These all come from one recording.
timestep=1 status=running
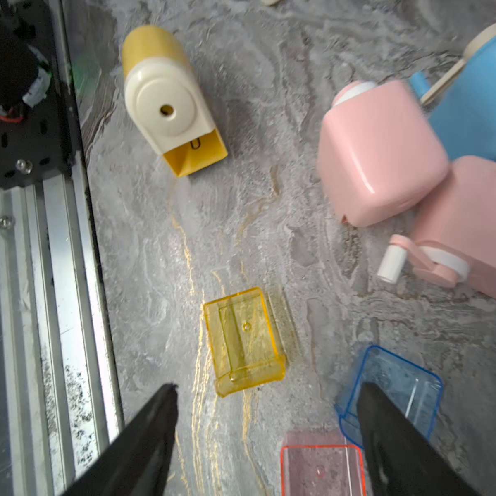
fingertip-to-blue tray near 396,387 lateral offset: right by 9.0 cm
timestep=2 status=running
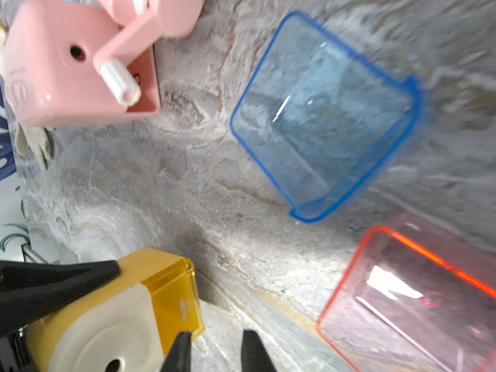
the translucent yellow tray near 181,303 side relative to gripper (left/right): left
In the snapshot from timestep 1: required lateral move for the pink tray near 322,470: right
